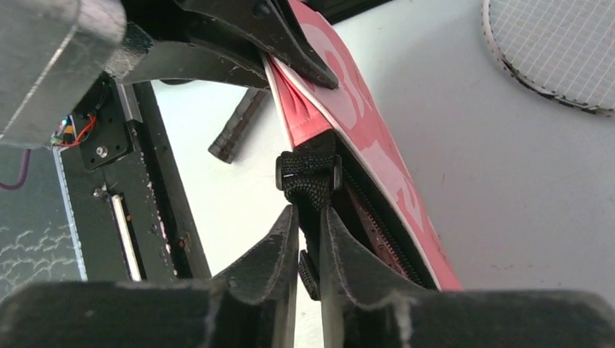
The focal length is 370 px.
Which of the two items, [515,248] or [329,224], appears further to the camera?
[515,248]

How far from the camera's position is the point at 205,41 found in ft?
0.467

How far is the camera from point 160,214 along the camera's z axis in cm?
45.1

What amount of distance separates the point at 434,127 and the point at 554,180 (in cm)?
12.4

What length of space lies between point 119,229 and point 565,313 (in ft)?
1.651

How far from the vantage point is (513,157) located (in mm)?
362

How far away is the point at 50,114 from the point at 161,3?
0.223ft

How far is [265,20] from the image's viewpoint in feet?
0.491

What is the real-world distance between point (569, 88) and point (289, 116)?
333mm

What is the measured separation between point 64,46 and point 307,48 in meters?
0.135

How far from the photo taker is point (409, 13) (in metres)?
0.411

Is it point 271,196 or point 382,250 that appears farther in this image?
point 271,196

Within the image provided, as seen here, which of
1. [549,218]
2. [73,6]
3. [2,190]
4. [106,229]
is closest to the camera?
[73,6]

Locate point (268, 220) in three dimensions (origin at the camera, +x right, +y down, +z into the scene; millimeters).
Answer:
(-44, 52, 417)

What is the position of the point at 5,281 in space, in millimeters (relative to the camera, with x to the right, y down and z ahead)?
(-401, 144, 492)

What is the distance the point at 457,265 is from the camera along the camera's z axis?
0.360m

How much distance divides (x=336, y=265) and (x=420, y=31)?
0.386 metres

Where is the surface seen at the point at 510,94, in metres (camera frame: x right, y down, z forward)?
(0.208, -0.082, 0.372)

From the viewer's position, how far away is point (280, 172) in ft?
0.478

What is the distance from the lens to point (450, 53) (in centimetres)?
39.3

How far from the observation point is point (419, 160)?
1.262 ft

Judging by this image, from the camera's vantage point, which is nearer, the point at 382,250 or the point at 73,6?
the point at 73,6

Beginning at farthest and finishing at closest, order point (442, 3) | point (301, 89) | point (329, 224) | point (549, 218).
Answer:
point (442, 3)
point (549, 218)
point (301, 89)
point (329, 224)
